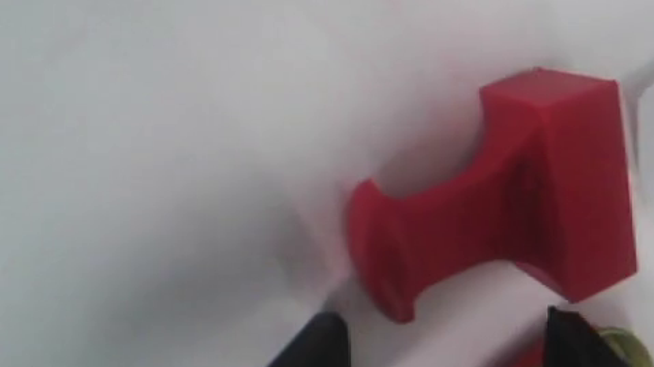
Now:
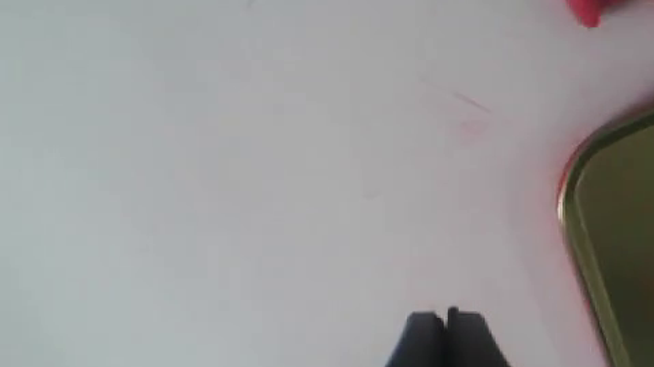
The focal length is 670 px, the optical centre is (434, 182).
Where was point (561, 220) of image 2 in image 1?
out of view
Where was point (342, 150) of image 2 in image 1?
out of view
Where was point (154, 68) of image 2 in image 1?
out of view
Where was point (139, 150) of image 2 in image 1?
out of view
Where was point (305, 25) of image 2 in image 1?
out of view
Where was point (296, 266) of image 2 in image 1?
out of view
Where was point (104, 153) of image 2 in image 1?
out of view
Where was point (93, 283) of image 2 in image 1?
out of view
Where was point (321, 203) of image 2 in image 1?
out of view
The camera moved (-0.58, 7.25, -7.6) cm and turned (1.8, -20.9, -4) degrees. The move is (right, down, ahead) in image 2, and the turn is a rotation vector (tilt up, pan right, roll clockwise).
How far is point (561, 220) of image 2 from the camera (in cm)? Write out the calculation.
Match in image 1: out of view, so can't triangulate
Depth ≈ 21.2 cm
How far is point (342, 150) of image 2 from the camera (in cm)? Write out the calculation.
Match in image 1: out of view, so can't triangulate
Depth ≈ 19.6 cm
